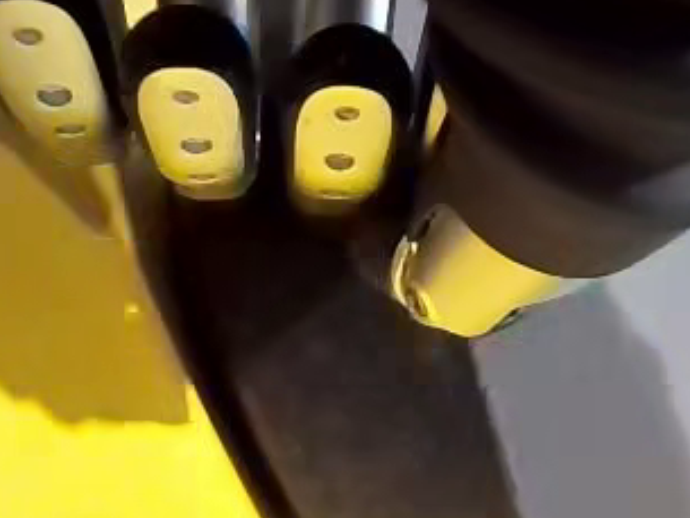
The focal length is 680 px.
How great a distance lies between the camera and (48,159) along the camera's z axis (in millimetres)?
122

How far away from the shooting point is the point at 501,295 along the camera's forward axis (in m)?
0.101

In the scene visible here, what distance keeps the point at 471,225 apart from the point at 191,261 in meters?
0.071

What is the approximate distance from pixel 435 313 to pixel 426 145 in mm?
28

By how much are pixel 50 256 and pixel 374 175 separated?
2.23 inches

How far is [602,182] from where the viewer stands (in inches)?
2.73

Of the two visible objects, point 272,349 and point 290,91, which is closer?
point 290,91

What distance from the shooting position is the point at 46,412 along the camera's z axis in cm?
10.2

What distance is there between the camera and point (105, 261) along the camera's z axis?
0.424 ft

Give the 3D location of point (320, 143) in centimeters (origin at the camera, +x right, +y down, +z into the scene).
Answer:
(-0.4, -1.9, 11.2)

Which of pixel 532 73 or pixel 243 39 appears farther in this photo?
pixel 243 39

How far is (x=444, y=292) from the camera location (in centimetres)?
10.8

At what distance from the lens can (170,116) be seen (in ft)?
0.357

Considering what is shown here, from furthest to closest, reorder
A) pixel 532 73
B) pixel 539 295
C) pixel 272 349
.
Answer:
1. pixel 272 349
2. pixel 539 295
3. pixel 532 73

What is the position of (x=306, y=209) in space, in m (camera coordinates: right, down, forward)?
(-0.008, -0.010, 0.129)

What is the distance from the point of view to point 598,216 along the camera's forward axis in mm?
73

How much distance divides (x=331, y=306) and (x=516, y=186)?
0.069m

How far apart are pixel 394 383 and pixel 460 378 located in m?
0.014

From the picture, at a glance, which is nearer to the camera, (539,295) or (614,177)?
(614,177)

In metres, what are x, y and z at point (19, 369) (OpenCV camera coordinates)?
(-0.046, 0.016, 0.099)

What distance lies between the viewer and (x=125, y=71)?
0.339ft

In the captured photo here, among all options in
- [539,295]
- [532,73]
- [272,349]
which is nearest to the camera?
[532,73]

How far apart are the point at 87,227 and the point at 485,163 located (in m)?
0.082
